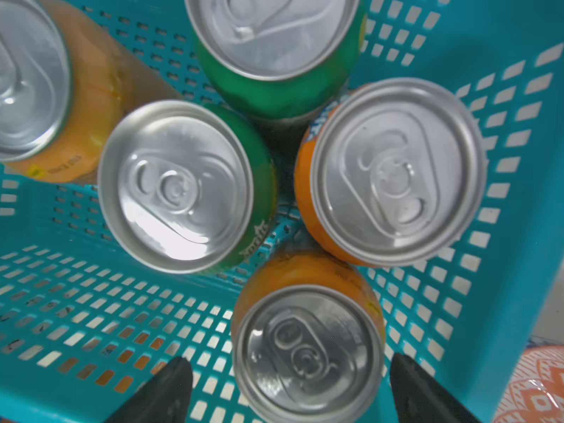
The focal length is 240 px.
Estimate depth: point column 529, row 266. In centimetres, please.
Answer: 8.3 cm.
Need depth of the corner can near column 310, row 352 from the camera. In centimetres, please.
Answer: 7.9 cm.
The corner can near column 310, row 352 and point column 324, row 69: distance? In centimetres, please.
Answer: 8.8 cm.
